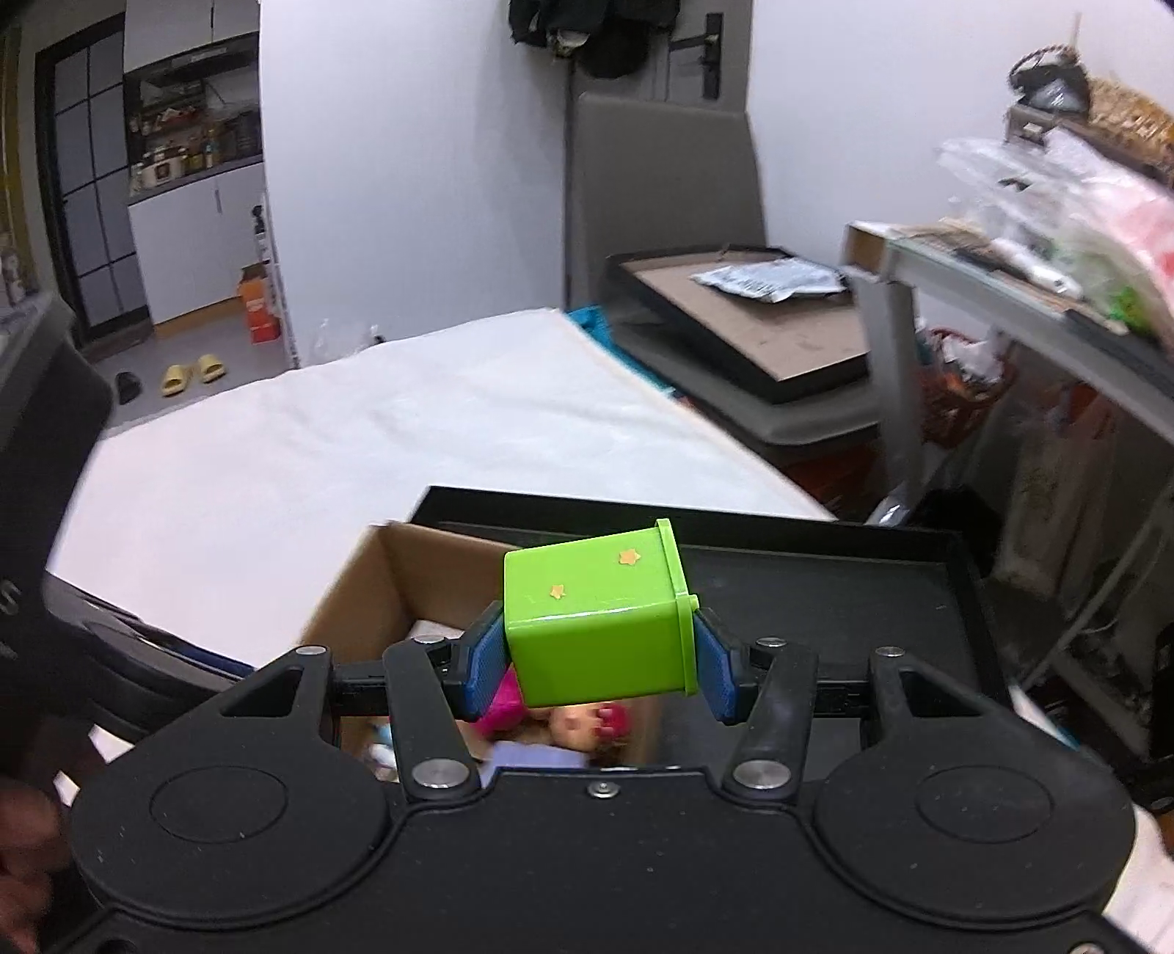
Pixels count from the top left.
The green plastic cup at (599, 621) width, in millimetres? 44 millimetres
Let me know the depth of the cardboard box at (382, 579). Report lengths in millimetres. 276 millimetres
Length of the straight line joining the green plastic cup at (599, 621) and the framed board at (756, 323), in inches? 28.1 inches
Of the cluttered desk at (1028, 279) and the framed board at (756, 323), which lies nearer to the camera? the cluttered desk
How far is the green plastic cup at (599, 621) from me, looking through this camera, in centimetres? 11.9 centimetres
